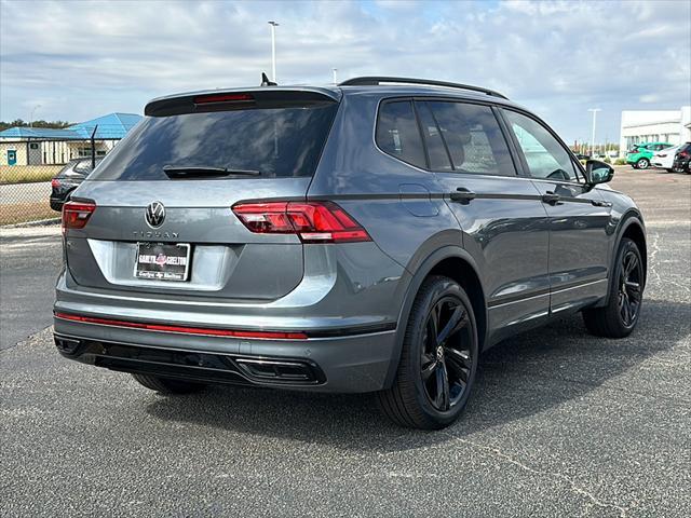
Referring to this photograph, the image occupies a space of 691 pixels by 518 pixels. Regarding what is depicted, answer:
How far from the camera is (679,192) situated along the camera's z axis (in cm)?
2741

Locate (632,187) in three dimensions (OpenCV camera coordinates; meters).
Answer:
(10.38, -2.60, 31.36)

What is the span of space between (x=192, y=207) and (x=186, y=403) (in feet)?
5.29

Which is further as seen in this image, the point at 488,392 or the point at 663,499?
the point at 488,392

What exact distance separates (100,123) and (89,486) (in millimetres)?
44799

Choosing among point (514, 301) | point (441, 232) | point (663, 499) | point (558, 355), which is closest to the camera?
point (663, 499)

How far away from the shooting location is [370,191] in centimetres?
404

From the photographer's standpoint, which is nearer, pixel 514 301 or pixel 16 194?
pixel 514 301

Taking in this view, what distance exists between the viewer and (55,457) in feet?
13.7

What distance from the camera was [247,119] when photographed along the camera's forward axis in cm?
421

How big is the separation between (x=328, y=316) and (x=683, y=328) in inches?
172

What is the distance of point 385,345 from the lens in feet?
13.1

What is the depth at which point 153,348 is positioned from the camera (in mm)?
4027

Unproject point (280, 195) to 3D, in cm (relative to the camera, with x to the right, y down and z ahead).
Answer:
(-29, -28, 380)

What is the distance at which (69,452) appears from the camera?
4.24 metres

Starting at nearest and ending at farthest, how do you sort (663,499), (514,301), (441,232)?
1. (663,499)
2. (441,232)
3. (514,301)

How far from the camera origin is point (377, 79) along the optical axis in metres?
4.78

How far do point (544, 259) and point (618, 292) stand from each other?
1.35 meters

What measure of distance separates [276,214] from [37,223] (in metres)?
15.9

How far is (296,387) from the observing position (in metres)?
3.88

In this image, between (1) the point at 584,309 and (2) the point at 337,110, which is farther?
(1) the point at 584,309

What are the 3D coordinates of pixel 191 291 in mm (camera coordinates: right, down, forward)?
(-700, 150, 3938)

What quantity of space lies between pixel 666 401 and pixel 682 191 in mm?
24780
